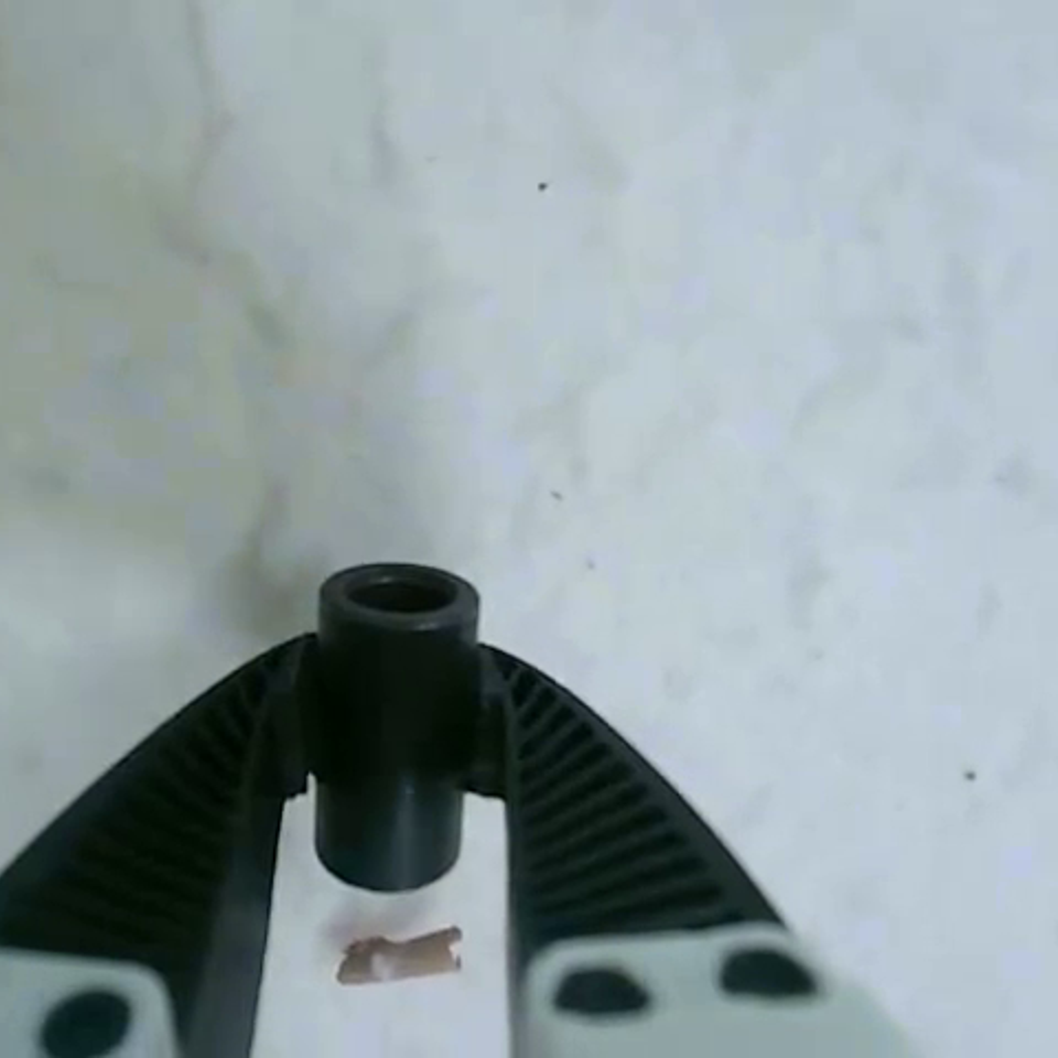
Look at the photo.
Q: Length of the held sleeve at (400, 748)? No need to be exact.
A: The length of the held sleeve at (400, 748) is about 4 cm.
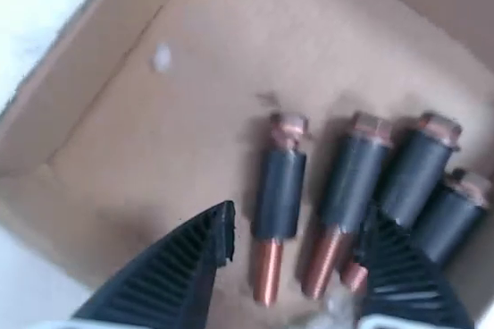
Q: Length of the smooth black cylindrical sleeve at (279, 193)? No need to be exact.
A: The length of the smooth black cylindrical sleeve at (279, 193) is about 4 cm.
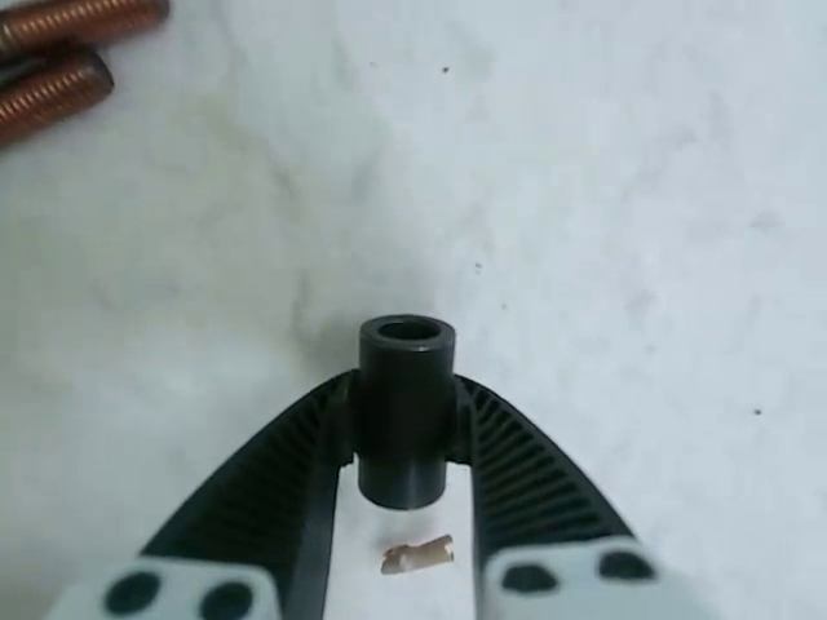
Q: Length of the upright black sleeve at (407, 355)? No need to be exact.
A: The length of the upright black sleeve at (407, 355) is about 4 cm.
